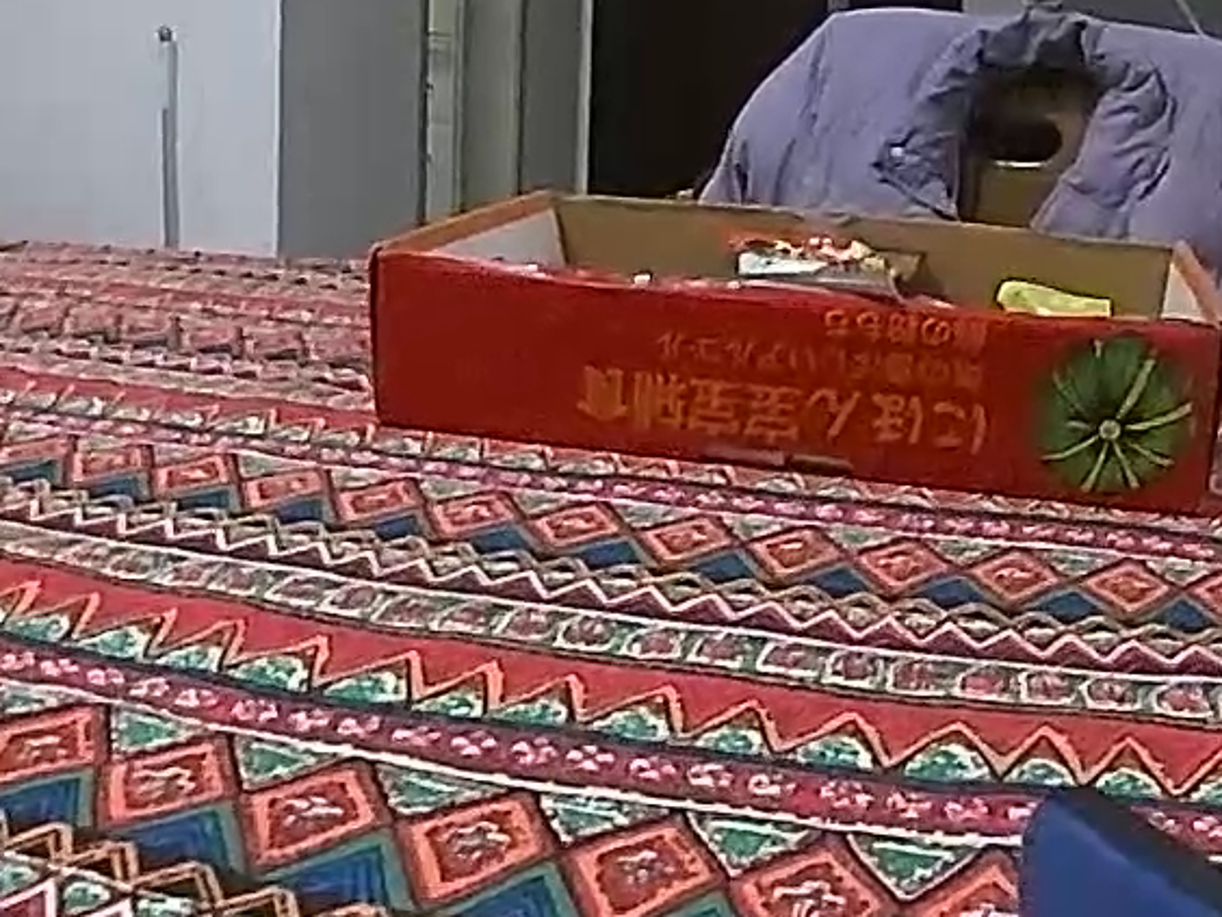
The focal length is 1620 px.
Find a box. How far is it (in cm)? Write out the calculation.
Pixel: (512, 315)
Edges: (372, 291), (1220, 384)
Size in pixels = sqrt((1220 - 372)^2 + (384 - 291)^2) = 853 px
True size: about 32.1 cm
Depth = focal length * true size / size in pixels = 1620 * 32.1 / 853 = 61.0 cm
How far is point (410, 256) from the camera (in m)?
0.619
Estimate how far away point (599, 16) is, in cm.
509.2
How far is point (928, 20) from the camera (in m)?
1.486
